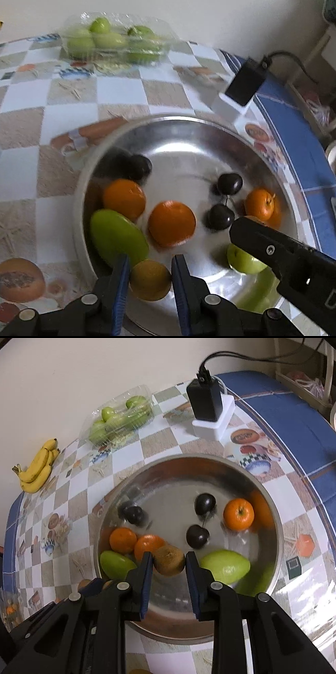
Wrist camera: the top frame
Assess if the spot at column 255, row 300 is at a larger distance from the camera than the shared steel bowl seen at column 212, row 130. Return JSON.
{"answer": false}
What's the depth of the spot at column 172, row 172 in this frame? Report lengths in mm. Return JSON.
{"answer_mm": 224}
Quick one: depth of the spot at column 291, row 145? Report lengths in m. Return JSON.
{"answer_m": 0.35}
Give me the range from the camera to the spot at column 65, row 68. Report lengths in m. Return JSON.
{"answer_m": 0.27}
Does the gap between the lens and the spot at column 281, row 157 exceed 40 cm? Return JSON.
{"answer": false}
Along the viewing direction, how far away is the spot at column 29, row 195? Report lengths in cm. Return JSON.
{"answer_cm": 16}
